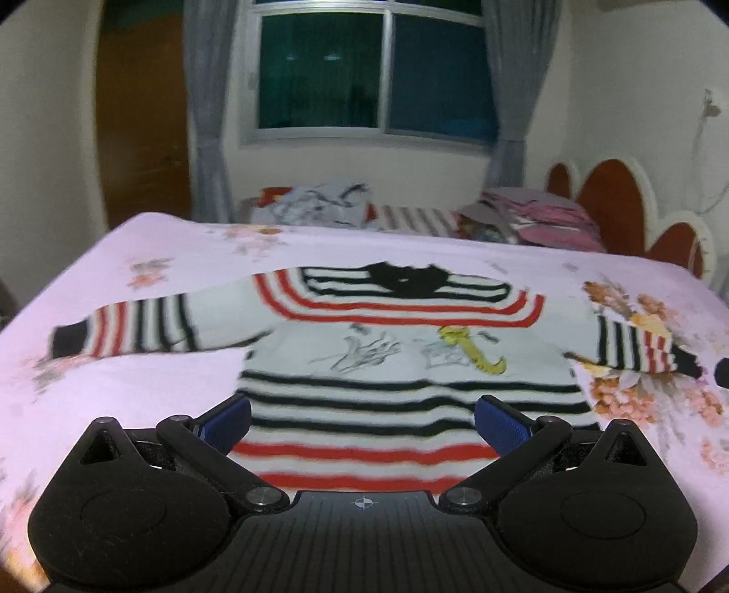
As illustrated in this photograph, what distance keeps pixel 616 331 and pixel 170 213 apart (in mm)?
2459

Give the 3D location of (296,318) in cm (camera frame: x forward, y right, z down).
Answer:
(48.5, -10.1, 0.5)

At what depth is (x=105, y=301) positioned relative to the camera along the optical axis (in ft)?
1.529

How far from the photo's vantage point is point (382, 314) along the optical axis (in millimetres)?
517

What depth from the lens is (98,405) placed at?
0.301 metres

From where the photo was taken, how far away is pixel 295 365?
40.3cm

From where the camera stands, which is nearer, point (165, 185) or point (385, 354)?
point (385, 354)

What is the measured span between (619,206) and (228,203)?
225.0cm

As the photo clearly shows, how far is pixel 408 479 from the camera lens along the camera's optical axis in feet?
0.927

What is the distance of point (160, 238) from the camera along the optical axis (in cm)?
67.1

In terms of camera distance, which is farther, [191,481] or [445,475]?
[445,475]

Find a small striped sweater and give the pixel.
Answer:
(387, 365)

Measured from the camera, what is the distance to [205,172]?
1774 millimetres

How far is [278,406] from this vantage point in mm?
344

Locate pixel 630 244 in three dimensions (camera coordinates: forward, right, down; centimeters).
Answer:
(121.9, 123.8, -32.8)

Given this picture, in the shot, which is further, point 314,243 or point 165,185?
point 165,185

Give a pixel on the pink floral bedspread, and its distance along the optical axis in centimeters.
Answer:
(137,388), 33.6 centimeters

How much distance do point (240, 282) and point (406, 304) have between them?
0.282 meters
